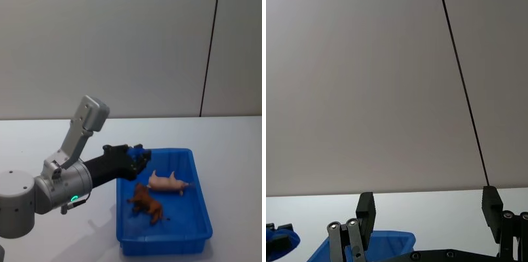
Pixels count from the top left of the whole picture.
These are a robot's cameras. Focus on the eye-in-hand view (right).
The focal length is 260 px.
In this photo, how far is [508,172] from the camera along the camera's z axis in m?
0.54

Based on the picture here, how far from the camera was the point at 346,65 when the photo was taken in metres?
0.62

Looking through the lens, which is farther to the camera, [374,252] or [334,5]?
[334,5]

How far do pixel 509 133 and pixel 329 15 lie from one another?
46.2cm

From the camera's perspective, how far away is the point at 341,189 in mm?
796

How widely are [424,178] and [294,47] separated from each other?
1.499ft

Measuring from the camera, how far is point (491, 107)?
502 mm

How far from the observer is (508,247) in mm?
122

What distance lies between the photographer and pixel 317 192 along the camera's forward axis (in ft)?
2.79

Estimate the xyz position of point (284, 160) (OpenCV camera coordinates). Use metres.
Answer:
(-0.359, 0.095, 0.855)

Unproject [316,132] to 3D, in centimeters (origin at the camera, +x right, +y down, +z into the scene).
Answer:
(-22.2, 0.5, 74.3)

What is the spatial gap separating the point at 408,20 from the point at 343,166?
0.44 metres

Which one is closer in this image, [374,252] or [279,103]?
[374,252]

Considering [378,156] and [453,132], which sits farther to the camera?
[378,156]

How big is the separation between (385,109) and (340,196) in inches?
12.57

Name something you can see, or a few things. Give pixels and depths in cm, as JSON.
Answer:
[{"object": "box", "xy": [392, 240], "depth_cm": 42.7}]

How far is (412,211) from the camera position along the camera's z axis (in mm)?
590

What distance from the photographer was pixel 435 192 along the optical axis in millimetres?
628
